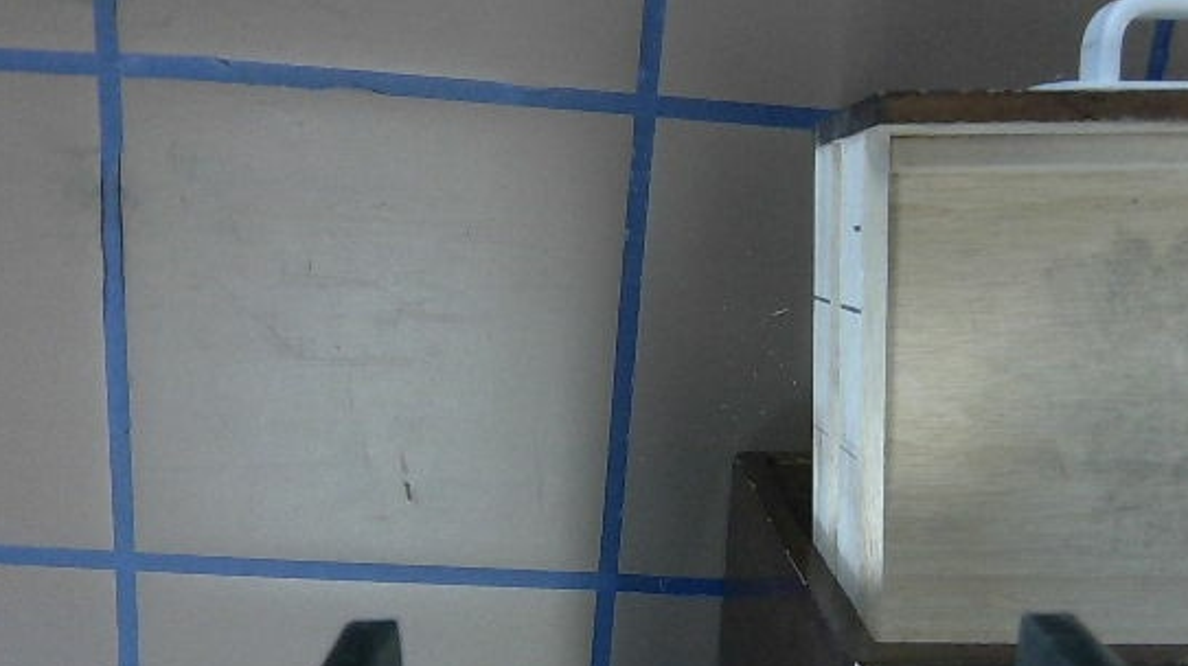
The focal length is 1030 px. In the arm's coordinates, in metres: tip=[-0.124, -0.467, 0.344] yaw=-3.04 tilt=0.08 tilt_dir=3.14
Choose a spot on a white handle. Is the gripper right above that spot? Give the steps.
White handle: at (1167, 3)
Where the gripper would land: (615, 307)
Gap right in the picture ≈ 0.175 m
Gap up in the picture ≈ 0.118 m
Picture right, in the arm's axes = (cos(yaw), sin(yaw)) = (cos(-3.04), sin(-3.04)) = (-0.995, -0.101)
Picture up, in the arm's axes = (-sin(yaw), cos(yaw)) = (0.101, -0.995)
Move = gap right * picture right + gap up * picture up = 0.175 * (-0.995, -0.101) + 0.118 * (0.101, -0.995) = (-0.162, -0.135) m
Goal = tip + move = (-0.124, -0.467) + (-0.162, -0.135) = (-0.286, -0.602) m
Distance to move = sqrt((-0.162)^2 + (-0.135)^2) = 0.211 m
Lined up (within 0.02 m)? 0.211 >= 0.02, so no
